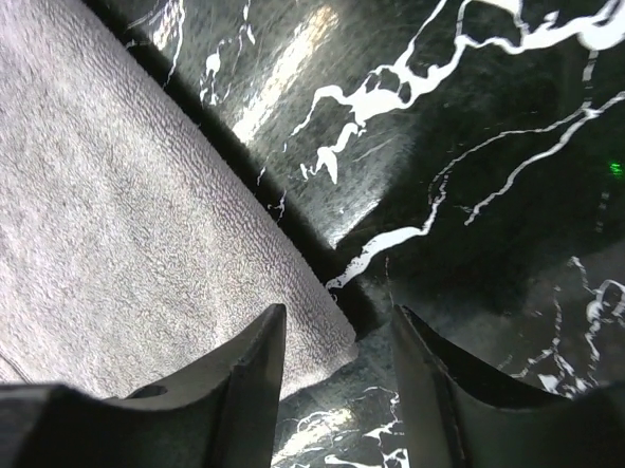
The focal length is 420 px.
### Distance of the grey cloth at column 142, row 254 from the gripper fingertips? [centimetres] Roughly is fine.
approximately 10 centimeters

